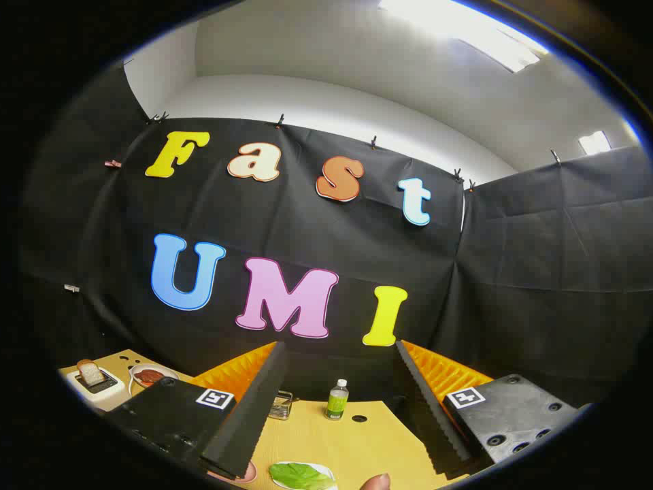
the small bottle located at column 337, row 399 vs the point at column 422, row 290 farther: point at column 422, row 290
nearer of the point at column 190, row 350 and the point at column 487, row 266: point at column 190, row 350
the point at column 500, row 208 distance from lens (centimeters): 83.5
the point at column 417, row 205 observed depth (centimeters): 100.5
